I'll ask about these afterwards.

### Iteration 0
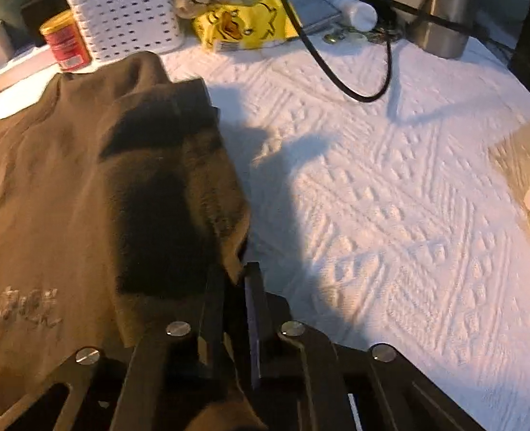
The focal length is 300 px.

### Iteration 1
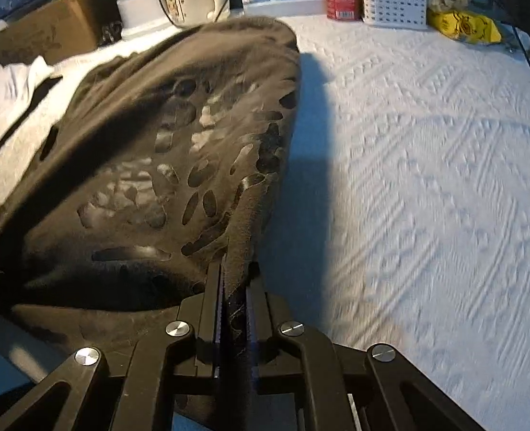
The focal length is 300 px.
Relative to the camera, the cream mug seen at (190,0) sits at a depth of 36.7 cm.
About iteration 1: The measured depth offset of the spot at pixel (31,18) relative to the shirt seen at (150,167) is 14.0 cm.
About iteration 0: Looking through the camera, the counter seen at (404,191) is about 15.3 cm away.
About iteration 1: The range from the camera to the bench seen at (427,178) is 17.3 cm.
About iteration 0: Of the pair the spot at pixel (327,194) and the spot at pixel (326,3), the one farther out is the spot at pixel (326,3).
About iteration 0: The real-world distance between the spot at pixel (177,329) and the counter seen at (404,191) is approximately 13.5 cm.
